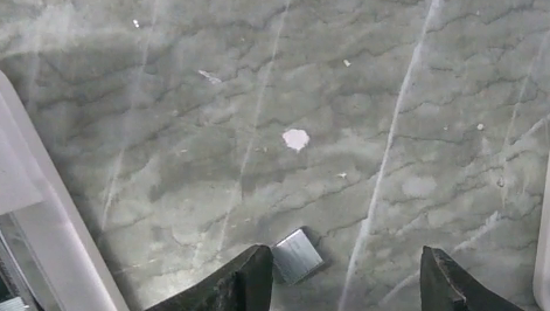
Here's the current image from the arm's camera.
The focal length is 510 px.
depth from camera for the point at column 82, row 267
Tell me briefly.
Depth: 6.1 inches.
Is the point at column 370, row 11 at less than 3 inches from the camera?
No
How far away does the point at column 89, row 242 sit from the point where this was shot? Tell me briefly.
Approximately 6.3 inches.
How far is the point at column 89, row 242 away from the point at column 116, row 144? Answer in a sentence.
I get 1.2 inches.
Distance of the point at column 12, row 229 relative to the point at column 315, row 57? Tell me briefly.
About 3.6 inches, straight-line.
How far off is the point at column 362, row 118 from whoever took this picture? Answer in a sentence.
Its depth is about 5.9 inches.
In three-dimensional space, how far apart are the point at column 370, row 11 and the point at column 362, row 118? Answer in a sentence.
I get 1.2 inches.
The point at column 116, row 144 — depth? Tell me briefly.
6.3 inches from the camera.
